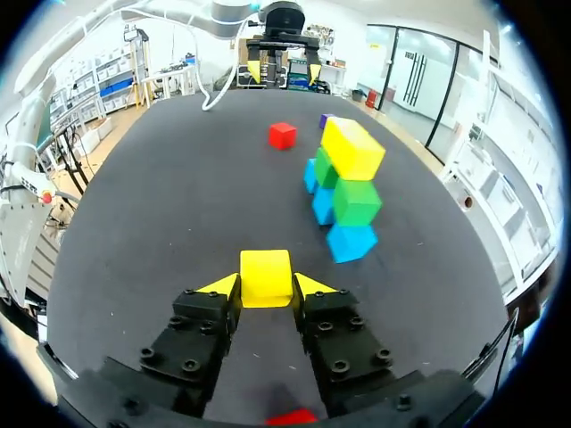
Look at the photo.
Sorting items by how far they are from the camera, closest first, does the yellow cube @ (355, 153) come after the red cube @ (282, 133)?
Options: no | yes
no
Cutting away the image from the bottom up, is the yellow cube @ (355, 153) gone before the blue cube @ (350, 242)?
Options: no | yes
no
